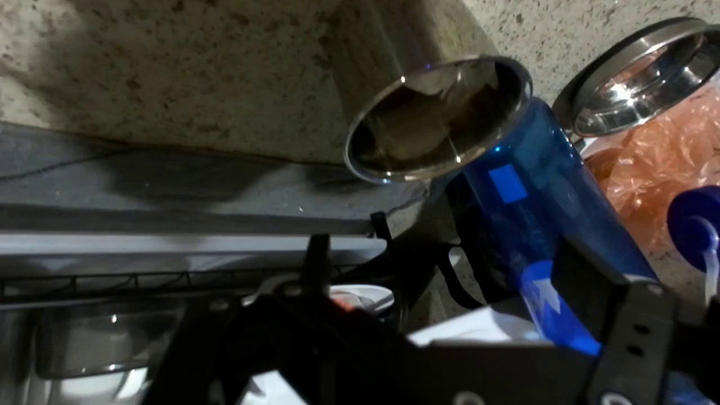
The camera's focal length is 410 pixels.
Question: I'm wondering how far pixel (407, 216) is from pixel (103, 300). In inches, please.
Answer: 13.4 inches

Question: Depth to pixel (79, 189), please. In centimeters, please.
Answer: 28.3 centimeters

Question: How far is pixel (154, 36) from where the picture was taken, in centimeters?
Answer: 21.4 centimeters

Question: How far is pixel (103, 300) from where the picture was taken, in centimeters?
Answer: 28.7 centimeters

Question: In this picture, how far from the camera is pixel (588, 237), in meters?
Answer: 0.303 meters

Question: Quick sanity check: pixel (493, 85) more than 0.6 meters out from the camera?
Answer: no

